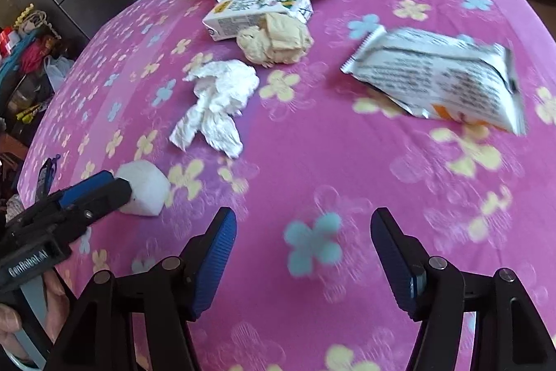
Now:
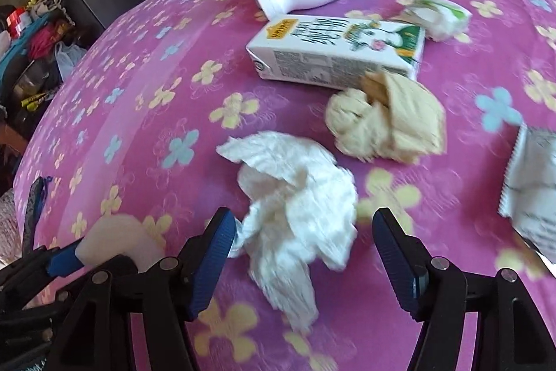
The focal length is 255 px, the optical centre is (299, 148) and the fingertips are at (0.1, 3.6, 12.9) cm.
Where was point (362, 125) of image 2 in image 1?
[254, 41]
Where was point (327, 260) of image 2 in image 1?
[235, 102]
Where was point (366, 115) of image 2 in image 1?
[256, 35]
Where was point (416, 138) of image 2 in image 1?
[285, 41]
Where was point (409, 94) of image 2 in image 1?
[279, 20]
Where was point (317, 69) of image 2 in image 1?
[242, 25]
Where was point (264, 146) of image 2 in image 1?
[207, 67]
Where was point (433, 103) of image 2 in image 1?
[296, 23]
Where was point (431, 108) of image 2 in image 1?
[294, 25]
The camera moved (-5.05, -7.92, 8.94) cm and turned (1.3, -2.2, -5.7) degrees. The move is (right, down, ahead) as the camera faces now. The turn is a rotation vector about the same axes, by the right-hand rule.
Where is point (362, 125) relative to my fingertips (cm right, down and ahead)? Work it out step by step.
In image 1: (254, 41)
Lens distortion: too large to triangulate
Depth: about 11.5 cm
Right of the camera = (x - centre x) * depth / focal length = (362 - 299) * 11.5 / 255 = 2.8 cm
Down from the camera = (y - centre y) * depth / focal length = (125 - 148) * 11.5 / 255 = -1.0 cm
From the fingertips = (right, down, depth) - fingertips = (2.8, -1.0, 11.5) - (0.1, 3.6, 12.9) = (2.7, -4.6, -1.4) cm
Is that point where the fingertips would close? no
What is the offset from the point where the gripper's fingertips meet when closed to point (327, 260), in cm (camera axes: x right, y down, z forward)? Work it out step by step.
In image 1: (235, 102)
Lens distortion: small
With the camera's turn undone = (235, 102) rotated by (-1.3, 2.2, 5.7) degrees = (250, 103)
Parallax in y = 103 - 260 = -157 px
Pixels from centre = 103 - 148 = -45 px
Depth = (focal length * move down - pixels from centre * move ahead) / parallax = (255 * (-7.92) - (-45) * 8.94) / (-157) = (-2019.6 - (-402.3)) / (-157) = -1617.3 / (-157) = 10.3 cm
Right of the camera: about 1.2 cm
Down from the camera: about 4.9 cm
From the fingertips = (right, down, depth) - fingertips = (1.2, 4.9, 10.3) - (0.1, 3.6, 12.9) = (1.1, 1.3, -2.6) cm
Is that point where the fingertips would close? maybe
